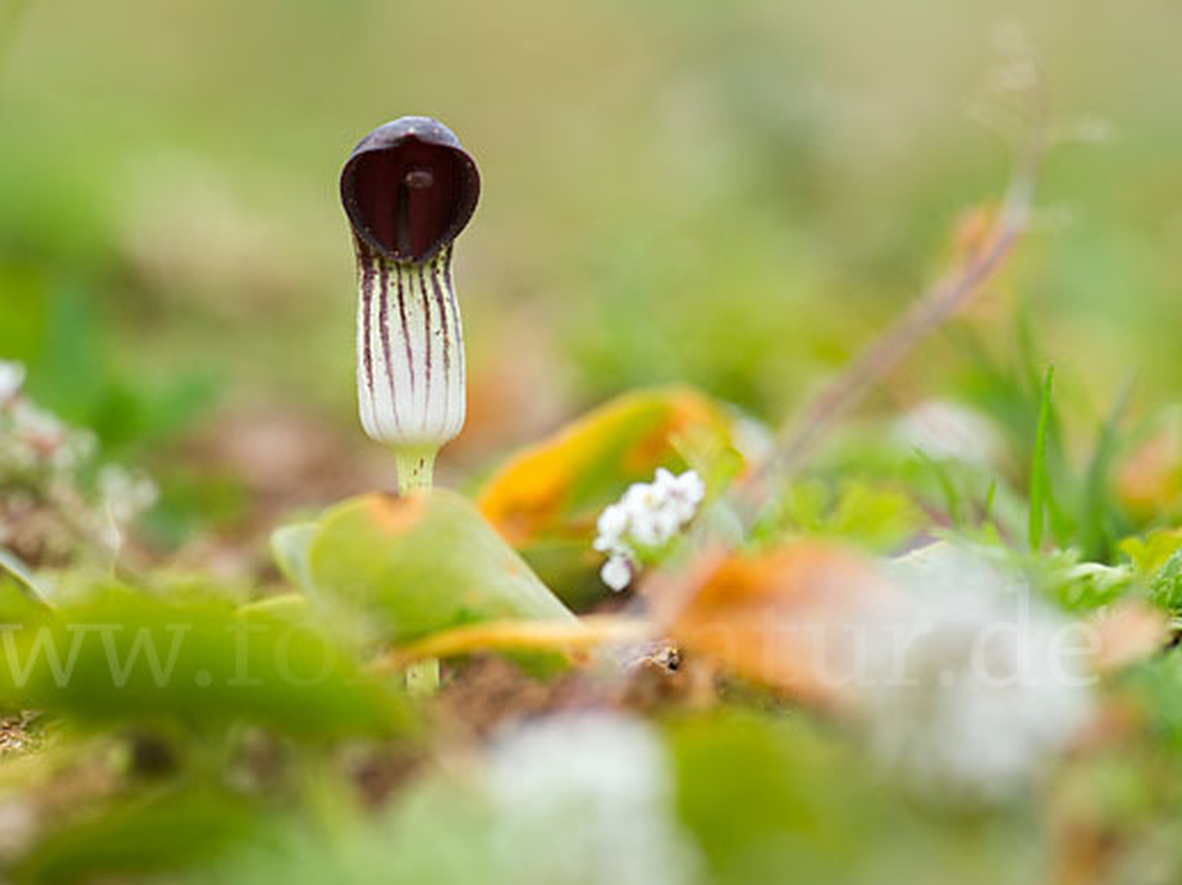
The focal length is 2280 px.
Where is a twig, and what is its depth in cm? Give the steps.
Position in the image: (908, 323)
Endpoints: (744, 511), (1045, 104)
Size in pixels = √((1045 - 744)² + (511 - 104)²) = 506 px
Physical size ≈ 5.9 cm
Depth = focal length × physical size / size in pixels = 2280 × 5.9 / 506 = 26.6 cm
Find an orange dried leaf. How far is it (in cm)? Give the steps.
Position in the image: (595, 460)
Endpoints: (488, 520), (712, 401)
Size in pixels = √((712 - 488)² + (520 - 401)²) = 254 px
Physical size ≈ 3.1 cm
Depth = focal length × physical size / size in pixels = 2280 × 3.1 / 254 = 27.8 cm
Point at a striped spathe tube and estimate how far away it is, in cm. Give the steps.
Position in the image: (408, 282)
Endpoints: (403, 488), (408, 117)
Size in pixels = √((408 - 403)² + (488 - 117)²) = 371 px
Physical size ≈ 3.8 cm
Depth = focal length × physical size / size in pixels = 2280 × 3.8 / 371 = 23.4 cm
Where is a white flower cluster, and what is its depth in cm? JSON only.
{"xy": [10, 458], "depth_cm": 26.6}
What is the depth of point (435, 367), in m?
0.237
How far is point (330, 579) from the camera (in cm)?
22.3
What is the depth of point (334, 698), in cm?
19.1
